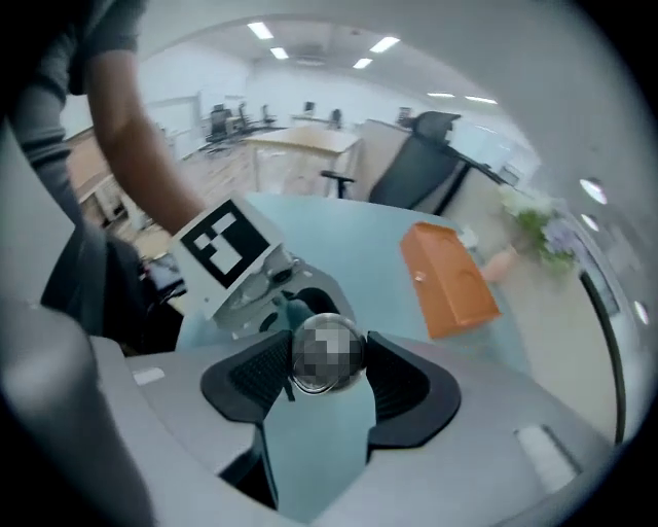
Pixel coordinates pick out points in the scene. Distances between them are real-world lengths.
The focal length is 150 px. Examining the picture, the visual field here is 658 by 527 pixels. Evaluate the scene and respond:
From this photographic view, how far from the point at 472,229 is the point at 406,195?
0.30 metres

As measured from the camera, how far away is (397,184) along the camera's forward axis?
0.68 m

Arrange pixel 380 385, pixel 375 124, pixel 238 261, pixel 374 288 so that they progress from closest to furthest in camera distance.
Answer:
pixel 380 385 → pixel 238 261 → pixel 374 288 → pixel 375 124

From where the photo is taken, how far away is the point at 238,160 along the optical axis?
2303 mm

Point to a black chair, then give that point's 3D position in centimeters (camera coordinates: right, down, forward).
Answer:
[427,155], at (41.1, -43.6, 53.4)

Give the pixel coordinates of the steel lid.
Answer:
(326, 355)

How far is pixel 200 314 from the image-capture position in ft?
0.62

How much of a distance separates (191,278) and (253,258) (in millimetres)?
49

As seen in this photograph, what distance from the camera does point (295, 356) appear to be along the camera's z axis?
85mm

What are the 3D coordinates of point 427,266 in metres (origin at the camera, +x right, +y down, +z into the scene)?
(0.193, 0.019, 0.284)

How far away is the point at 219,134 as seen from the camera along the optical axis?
269.8 centimetres

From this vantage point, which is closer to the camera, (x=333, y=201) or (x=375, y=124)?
(x=333, y=201)

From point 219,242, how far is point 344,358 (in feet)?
0.39

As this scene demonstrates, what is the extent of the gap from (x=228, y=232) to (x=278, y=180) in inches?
89.62

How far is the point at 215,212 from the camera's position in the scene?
0.325 feet

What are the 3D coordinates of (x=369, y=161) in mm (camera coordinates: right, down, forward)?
(380, -972, 1397)

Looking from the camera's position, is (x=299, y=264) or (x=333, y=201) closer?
(x=299, y=264)

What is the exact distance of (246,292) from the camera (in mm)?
123

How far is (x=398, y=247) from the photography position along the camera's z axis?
1.281 feet
